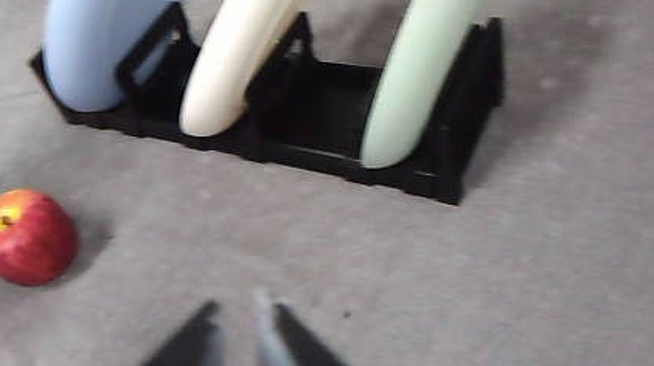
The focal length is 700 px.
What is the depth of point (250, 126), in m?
0.56
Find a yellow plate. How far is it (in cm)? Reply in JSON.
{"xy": [255, 19], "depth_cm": 47.5}
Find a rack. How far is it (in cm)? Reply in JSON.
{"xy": [424, 172], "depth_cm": 49.5}
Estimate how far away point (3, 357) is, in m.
0.52
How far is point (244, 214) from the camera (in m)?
0.55
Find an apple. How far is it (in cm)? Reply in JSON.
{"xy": [27, 236], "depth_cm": 52.0}
